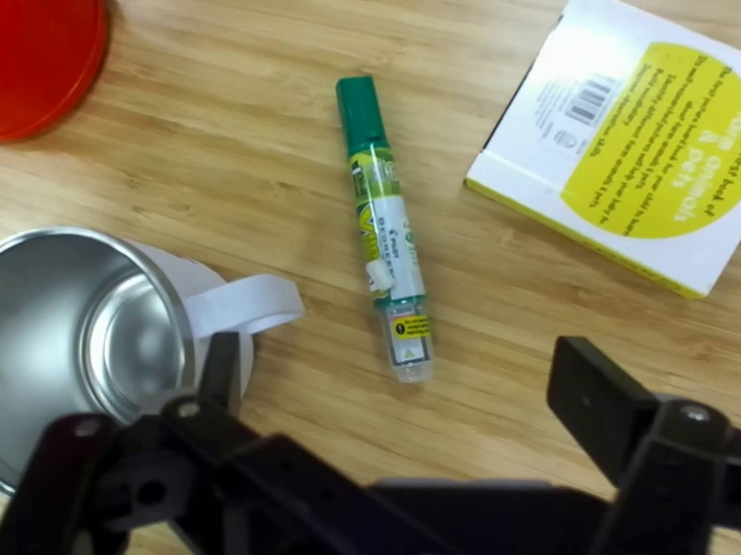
Q1. A hand reaching in from which edge of the photo is less likely to knock the cup, right or left?
A1. Right

Q2. If air were blown at the cup from the outside inward toward the photo's middle, which way would the cup be pushed, right or left?
A2. Right

